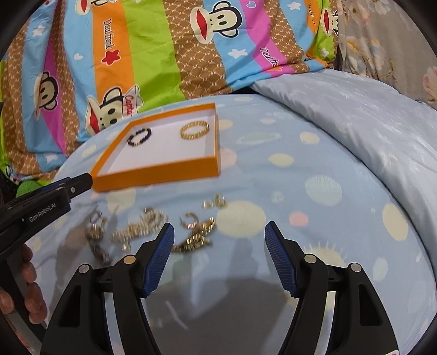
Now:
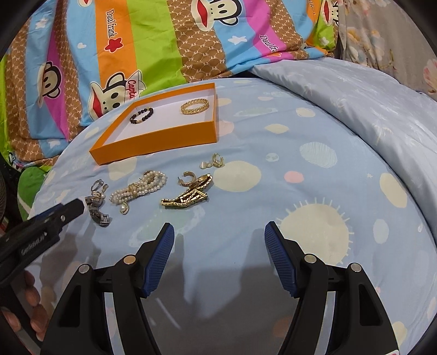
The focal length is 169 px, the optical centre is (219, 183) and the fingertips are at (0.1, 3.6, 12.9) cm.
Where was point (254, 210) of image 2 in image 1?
[259, 255]
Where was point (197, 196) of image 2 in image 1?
[201, 241]
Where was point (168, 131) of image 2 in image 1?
[168, 164]
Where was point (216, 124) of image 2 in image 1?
[217, 154]
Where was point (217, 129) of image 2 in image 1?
[219, 160]
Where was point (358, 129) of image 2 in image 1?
[363, 156]
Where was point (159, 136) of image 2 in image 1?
[159, 168]
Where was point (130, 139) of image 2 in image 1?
[129, 172]
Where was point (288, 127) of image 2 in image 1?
[292, 158]
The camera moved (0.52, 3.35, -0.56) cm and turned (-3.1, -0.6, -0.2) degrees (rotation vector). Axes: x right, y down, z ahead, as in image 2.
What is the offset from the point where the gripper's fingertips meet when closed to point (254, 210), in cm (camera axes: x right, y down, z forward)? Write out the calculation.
Match in image 1: (259, 255)
Lens distortion: too large to triangulate
Depth by eye ≈ 14.1 cm
Right of the camera = (x - centre x) · depth / focal length = (254 - 219) · 14.1 / 169 = 2.9 cm
Down from the camera = (y - centre y) · depth / focal length = (210 - 183) · 14.1 / 169 = 2.3 cm
From the fingertips = (right, down, depth) - fingertips = (2.9, 2.3, 14.1) - (0.1, 3.6, 12.9) = (2.8, -1.3, 1.2) cm
Is that point where the fingertips would close? maybe
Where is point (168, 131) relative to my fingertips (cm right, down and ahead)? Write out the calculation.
Match in image 1: (168, 164)
Lens distortion: too large to triangulate
Depth by eye ≈ 19.8 cm
Right of the camera ≈ -6.5 cm
Down from the camera ≈ -6.6 cm
From the fingertips = (right, down, depth) - fingertips = (-6.5, -6.6, 19.8) - (0.1, 3.6, 12.9) = (-6.6, -10.2, 6.9) cm
Is that point where the fingertips would close? no
